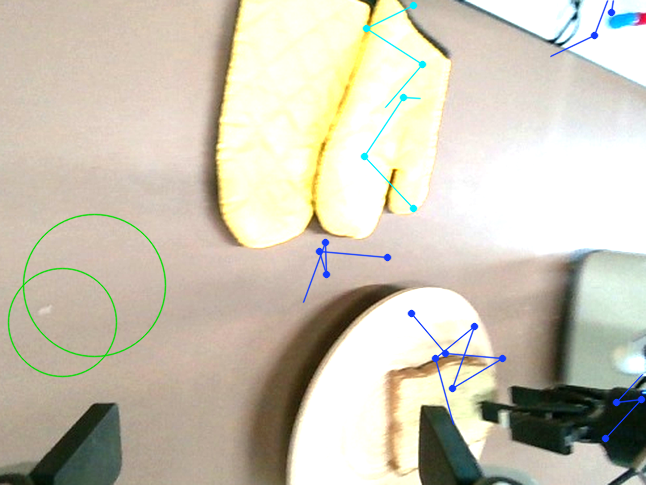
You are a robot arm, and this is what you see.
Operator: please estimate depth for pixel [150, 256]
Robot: 37.7 cm
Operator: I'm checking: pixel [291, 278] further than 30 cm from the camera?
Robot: yes
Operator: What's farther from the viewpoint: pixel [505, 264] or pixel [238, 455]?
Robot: pixel [505, 264]
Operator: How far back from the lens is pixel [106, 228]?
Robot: 35.4 cm
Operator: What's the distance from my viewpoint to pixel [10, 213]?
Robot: 31.5 cm
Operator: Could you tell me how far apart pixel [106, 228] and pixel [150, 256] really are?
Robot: 3.9 cm
